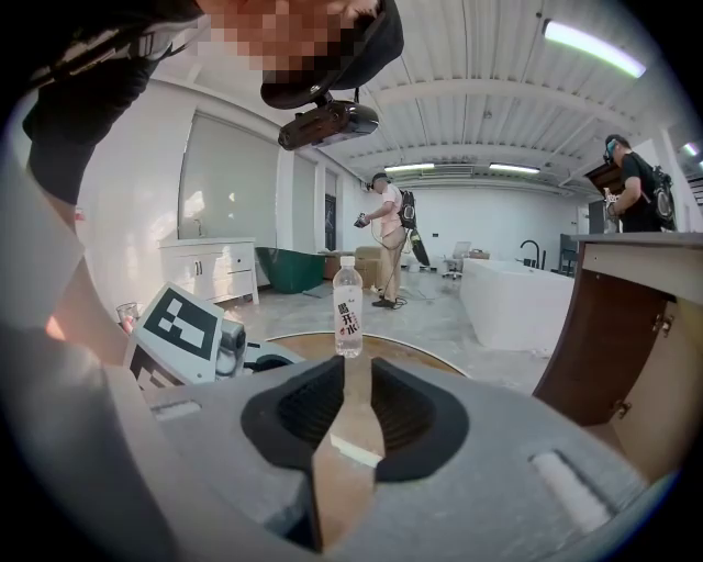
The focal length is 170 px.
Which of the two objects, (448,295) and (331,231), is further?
(331,231)

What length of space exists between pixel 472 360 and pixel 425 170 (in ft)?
15.870

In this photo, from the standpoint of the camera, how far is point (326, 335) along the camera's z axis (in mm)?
494

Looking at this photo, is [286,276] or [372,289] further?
[372,289]

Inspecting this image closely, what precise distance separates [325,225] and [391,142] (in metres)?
2.600

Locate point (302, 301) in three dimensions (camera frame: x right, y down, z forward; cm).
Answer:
(-69.2, 32.7, 218.7)

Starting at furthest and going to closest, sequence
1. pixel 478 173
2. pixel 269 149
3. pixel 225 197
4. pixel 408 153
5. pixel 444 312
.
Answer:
pixel 478 173, pixel 408 153, pixel 269 149, pixel 225 197, pixel 444 312

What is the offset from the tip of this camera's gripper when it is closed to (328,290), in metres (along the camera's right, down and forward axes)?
(-0.405, 0.166, 2.646)

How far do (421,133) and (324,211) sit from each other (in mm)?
2789

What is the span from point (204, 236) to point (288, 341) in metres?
2.458

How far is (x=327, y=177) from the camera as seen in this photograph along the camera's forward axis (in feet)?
13.207

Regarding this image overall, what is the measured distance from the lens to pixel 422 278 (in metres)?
3.865

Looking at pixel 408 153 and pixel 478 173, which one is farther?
pixel 478 173

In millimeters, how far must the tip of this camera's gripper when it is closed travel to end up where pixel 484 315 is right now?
1561

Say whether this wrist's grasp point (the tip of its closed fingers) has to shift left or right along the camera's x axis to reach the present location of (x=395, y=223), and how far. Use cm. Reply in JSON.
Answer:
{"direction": "right", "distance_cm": 49.4}

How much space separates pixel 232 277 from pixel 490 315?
2.620m

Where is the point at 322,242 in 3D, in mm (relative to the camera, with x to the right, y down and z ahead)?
(-767, -871, 4000)

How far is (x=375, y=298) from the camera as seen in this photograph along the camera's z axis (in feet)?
7.648

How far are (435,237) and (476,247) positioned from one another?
126.9 cm

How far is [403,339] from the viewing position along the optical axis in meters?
1.259

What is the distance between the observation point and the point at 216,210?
1921 mm

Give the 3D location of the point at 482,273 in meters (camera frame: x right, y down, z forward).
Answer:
(1.235, -0.033, 1.356)

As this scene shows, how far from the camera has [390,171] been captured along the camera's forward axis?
442.1 centimetres

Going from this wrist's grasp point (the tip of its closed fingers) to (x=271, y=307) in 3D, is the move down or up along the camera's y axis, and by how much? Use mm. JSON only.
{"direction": "down", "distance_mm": 327}

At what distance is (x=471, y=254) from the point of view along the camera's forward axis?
3.934m

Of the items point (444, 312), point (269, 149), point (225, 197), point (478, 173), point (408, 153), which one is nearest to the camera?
point (444, 312)

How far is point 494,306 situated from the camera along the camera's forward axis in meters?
1.027
